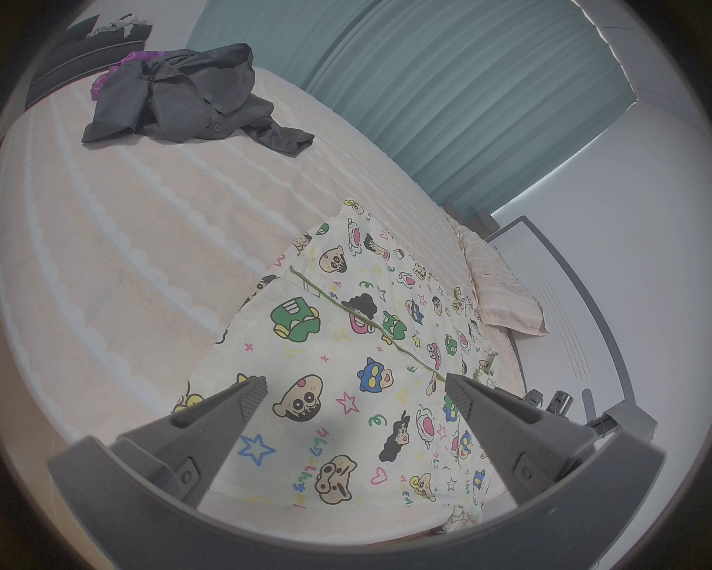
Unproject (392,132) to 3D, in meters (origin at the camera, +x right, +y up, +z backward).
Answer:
(0.270, 1.097, -1.145)

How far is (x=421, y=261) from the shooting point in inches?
18.83

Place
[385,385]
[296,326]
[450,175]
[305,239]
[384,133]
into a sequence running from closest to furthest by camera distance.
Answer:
[296,326]
[385,385]
[305,239]
[384,133]
[450,175]

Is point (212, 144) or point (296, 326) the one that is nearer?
point (296, 326)

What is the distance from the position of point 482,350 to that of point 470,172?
144.5 centimetres

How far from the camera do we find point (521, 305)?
645 mm

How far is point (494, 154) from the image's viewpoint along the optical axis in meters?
1.079

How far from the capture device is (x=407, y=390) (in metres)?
0.234

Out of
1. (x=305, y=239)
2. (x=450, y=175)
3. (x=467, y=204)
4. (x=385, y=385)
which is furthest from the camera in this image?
(x=467, y=204)

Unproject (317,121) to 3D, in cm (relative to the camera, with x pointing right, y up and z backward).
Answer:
(-14.5, 63.6, -59.8)

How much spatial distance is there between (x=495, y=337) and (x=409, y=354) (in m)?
0.611

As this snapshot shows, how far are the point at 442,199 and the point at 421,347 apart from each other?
155.8cm

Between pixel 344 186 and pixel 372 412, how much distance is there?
43.6 cm

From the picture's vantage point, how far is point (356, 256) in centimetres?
30.4

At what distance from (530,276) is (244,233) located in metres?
1.264

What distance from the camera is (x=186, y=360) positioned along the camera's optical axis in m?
0.115

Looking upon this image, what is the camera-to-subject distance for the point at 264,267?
201mm

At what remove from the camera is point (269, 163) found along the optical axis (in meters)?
0.292

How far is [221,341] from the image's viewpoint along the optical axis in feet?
0.437

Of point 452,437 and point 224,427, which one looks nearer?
point 224,427

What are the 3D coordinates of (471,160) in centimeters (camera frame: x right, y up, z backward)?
(89.1, 95.0, -116.9)

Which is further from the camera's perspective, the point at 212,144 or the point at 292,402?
the point at 212,144

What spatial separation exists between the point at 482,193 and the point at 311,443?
73.81 inches
